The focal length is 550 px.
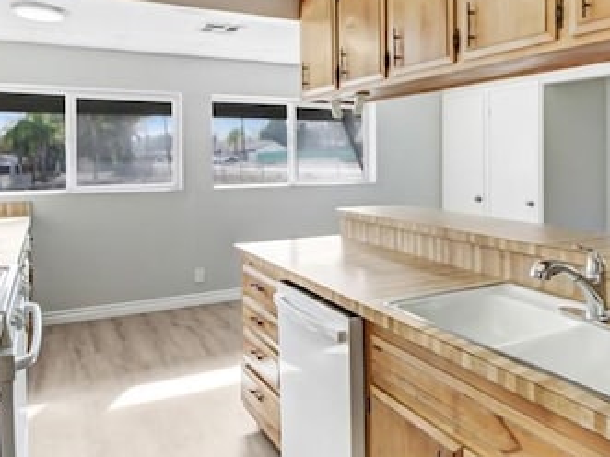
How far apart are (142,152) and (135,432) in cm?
282

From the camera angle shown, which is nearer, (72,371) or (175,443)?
(175,443)

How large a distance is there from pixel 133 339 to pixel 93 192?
1.35 m

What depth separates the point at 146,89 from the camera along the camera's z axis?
4871 mm

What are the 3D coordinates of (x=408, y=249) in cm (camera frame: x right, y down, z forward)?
(48, 9, 254)

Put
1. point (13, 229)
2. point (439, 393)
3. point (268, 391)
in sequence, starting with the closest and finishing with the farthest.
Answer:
point (439, 393) → point (268, 391) → point (13, 229)

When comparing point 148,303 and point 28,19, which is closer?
point 28,19

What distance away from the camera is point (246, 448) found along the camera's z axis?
268 cm

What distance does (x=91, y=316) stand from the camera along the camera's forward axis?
15.8 feet

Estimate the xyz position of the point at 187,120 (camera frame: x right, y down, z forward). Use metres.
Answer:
(-1.07, -1.00, 5.03)

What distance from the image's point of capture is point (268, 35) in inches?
161

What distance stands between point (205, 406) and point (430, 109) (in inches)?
167

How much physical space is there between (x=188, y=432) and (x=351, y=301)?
152cm

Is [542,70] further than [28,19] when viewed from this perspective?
No

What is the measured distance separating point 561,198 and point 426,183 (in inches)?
62.9

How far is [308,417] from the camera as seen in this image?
2064 millimetres

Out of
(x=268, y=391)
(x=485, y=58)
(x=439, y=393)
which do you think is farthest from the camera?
(x=268, y=391)

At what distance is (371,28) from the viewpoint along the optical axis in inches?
99.3

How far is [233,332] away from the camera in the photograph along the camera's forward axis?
4.41m

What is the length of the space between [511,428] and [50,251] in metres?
4.29

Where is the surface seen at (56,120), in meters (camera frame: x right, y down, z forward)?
(-2.10, -0.93, 4.72)

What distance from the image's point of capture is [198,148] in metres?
5.10

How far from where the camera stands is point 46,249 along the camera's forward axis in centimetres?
465
